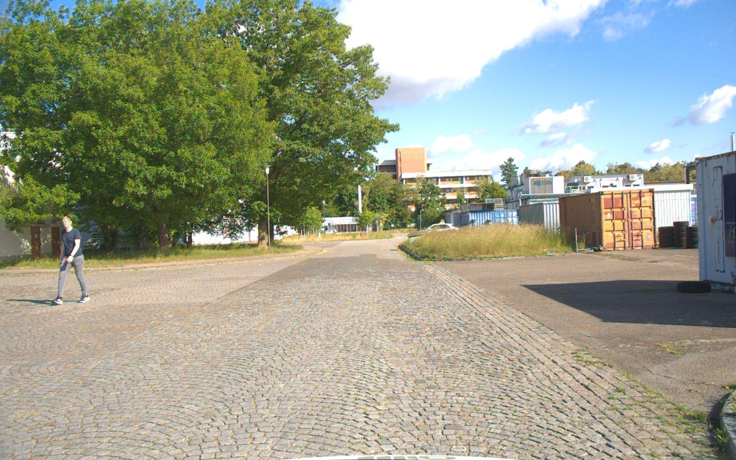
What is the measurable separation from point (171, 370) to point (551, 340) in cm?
490

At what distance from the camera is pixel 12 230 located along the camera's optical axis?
2828cm

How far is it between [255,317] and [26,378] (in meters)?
4.78

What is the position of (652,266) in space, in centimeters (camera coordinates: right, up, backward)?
(839, -114, -1864)

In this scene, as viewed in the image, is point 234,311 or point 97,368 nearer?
point 97,368

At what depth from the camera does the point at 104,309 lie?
13043 mm

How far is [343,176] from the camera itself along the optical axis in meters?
45.2

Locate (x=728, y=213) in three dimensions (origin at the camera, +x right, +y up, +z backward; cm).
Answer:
(676, 23, -1178)

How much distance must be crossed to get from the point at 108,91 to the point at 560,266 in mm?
19995

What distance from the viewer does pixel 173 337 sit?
30.5 feet

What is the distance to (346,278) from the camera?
1942 cm

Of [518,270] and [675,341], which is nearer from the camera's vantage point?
[675,341]

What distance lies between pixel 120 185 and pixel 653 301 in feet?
87.8

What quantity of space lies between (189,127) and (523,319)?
861 inches

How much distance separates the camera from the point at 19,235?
108 ft

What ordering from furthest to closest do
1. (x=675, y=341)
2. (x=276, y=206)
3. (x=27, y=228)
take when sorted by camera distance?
1. (x=276, y=206)
2. (x=27, y=228)
3. (x=675, y=341)

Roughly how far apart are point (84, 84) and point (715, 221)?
80.4 feet

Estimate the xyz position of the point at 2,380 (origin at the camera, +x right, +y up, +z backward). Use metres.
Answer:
(-3.96, -1.57, -6.59)

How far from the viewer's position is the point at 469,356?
741 cm

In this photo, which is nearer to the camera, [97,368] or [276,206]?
[97,368]

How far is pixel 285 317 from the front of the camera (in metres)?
11.0

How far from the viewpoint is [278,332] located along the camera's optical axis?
30.6 ft

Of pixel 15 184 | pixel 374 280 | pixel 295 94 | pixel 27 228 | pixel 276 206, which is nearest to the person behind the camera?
pixel 374 280
